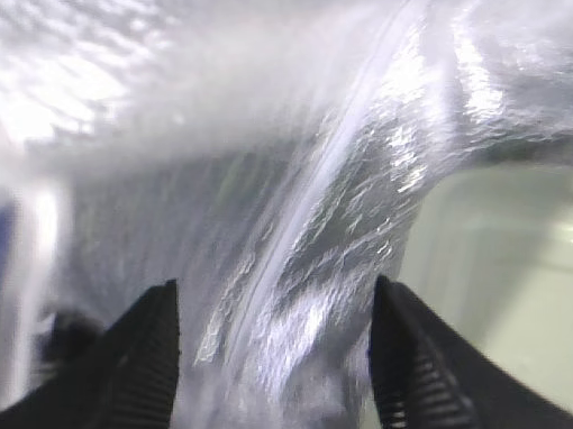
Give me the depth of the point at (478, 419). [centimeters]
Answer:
7.1 centimeters
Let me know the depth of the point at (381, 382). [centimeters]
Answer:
11.2 centimeters
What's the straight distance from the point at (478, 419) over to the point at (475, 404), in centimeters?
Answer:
0.4 centimeters
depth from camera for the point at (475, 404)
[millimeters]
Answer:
75 millimeters
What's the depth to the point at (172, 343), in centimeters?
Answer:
11.3 centimeters
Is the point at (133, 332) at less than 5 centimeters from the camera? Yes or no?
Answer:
no
